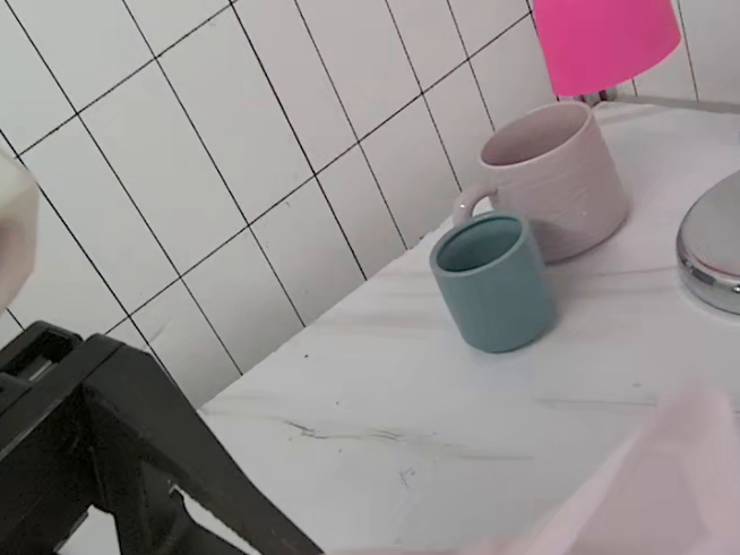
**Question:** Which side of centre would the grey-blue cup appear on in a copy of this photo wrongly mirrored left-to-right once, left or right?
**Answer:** Left.

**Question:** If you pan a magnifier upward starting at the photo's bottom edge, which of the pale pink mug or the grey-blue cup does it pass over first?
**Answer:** The grey-blue cup.

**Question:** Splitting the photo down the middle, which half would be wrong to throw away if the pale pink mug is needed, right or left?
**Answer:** Right.

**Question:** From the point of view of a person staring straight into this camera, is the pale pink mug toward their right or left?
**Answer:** Left.

